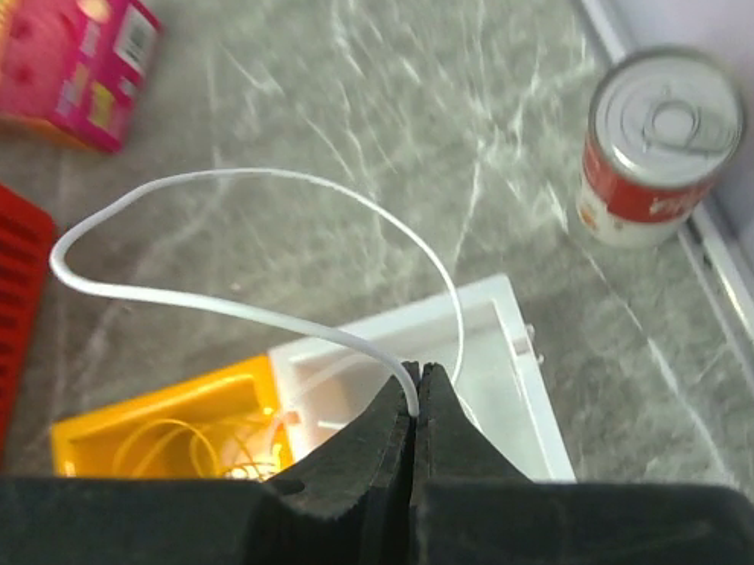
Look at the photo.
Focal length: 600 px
what sideways direction should the can at [667, 108] move in to be centred in the image horizontally?
left
Is the can at [667, 108] narrow enough to fit between the fingers when they open to 10 cm? Reply YES or NO.
YES
